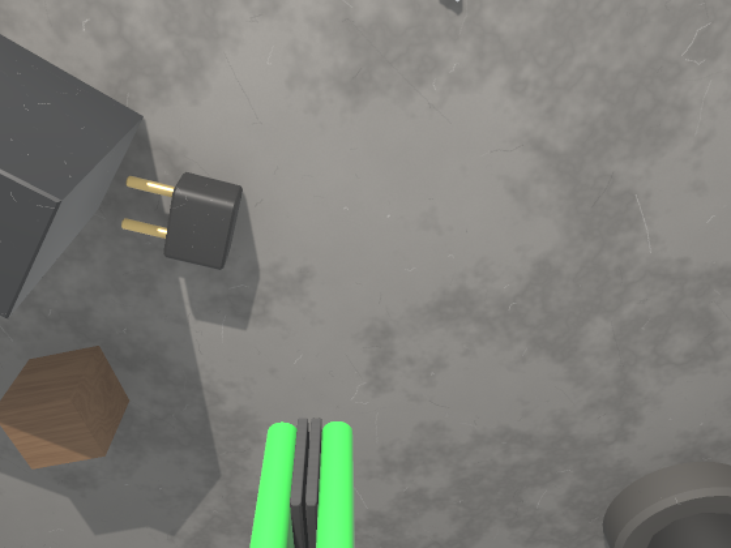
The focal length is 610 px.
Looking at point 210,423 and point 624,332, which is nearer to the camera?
point 624,332

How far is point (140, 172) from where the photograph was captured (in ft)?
0.791

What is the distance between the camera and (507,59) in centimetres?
22.3

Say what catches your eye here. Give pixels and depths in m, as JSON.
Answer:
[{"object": "charger", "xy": [193, 218], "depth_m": 0.230}, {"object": "box", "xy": [15, 161], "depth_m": 0.164}, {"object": "cube", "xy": [63, 407], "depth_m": 0.258}]

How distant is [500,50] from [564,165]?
55 mm

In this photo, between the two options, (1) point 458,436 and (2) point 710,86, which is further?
(1) point 458,436

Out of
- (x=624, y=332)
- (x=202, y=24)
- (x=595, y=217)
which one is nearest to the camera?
(x=202, y=24)

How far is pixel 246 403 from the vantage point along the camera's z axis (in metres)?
0.307

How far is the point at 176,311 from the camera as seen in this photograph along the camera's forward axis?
10.89 inches

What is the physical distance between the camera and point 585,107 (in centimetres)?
23.3

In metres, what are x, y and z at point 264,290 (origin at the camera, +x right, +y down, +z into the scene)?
(-0.046, 0.007, 0.272)

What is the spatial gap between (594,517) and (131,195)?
31.1 cm

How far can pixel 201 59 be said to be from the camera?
219mm

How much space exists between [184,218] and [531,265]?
14.9 centimetres

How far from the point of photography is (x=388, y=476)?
1.110 feet

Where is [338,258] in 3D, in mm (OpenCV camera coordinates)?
(-12, -7, 265)

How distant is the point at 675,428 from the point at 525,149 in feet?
0.607

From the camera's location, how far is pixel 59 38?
21.4 cm
